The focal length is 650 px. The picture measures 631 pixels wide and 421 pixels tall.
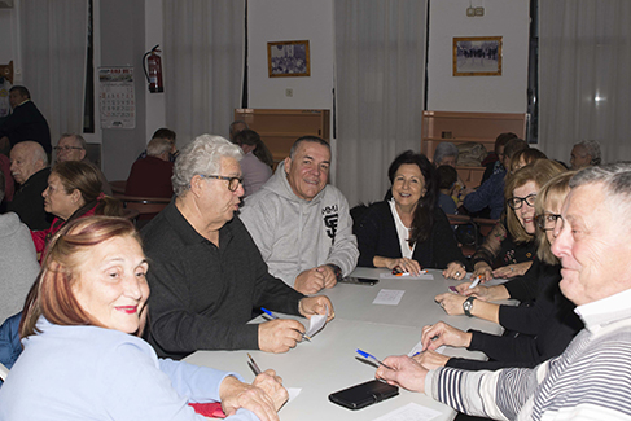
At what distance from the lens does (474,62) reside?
7.61 meters

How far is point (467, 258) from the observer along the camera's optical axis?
4606mm

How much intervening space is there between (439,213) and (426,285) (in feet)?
2.77

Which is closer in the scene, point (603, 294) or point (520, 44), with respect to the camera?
point (603, 294)

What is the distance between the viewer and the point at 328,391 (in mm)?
1813

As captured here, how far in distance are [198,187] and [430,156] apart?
5750mm

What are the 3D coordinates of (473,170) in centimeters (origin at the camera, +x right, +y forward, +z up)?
(184, 756, 47)

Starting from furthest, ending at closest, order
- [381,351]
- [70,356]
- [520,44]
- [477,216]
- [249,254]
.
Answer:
[520,44]
[477,216]
[249,254]
[381,351]
[70,356]

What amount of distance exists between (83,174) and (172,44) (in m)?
5.82

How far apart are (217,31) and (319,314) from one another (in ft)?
22.4

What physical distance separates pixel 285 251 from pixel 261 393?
1758mm

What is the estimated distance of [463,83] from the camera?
303 inches

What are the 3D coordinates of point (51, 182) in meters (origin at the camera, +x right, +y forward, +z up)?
(-1.34, 3.30, 0.15)

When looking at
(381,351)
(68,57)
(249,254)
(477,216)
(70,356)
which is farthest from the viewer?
(68,57)

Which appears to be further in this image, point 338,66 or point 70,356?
point 338,66

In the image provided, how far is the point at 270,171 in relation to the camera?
5900 mm

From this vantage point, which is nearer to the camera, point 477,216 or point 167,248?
point 167,248

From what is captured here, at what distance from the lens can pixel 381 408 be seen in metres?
1.72

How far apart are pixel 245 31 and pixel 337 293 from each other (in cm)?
631

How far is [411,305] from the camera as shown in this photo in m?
2.74

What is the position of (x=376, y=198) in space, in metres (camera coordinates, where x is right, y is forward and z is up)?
(0.76, 8.10, 0.15)

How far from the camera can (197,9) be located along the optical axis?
8.57 m

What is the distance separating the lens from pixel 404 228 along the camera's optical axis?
12.3ft
